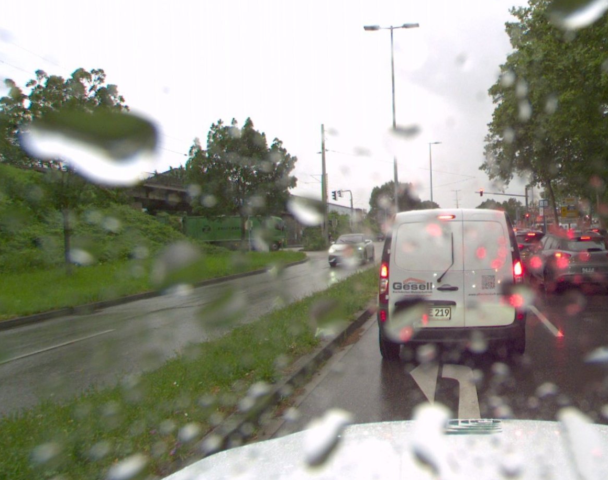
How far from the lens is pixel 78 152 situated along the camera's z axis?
69.8 ft

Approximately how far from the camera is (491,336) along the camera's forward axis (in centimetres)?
532

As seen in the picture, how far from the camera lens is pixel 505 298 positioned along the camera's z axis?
17.4 ft

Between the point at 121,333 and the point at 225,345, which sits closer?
the point at 225,345

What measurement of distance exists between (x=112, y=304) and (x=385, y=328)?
11939mm

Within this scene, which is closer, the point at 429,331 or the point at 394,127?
the point at 429,331

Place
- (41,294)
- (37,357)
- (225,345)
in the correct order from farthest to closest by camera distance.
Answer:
(41,294), (37,357), (225,345)

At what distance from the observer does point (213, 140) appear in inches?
1349

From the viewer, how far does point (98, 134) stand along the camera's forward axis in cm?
2090

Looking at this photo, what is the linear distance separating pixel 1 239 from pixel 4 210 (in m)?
4.13

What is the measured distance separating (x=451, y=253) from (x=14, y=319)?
11033mm

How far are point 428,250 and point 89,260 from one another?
903 inches

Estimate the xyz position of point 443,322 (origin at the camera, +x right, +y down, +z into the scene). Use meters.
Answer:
(1.56, 0.91, 5.47)

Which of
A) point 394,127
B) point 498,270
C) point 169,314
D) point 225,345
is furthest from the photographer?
point 394,127

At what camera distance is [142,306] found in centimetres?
1791

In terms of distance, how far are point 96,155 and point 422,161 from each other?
53.3ft

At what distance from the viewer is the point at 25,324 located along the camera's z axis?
1362 cm

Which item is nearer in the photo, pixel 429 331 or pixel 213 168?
pixel 429 331

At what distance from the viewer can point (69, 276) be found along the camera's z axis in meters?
21.3

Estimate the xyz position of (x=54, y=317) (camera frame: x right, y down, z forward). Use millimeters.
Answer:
(-5431, 1783, 14135)

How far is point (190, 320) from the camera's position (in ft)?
36.9

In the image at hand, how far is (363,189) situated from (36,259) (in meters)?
20.5

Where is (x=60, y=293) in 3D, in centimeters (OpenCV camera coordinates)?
(-612, 141, 1628)
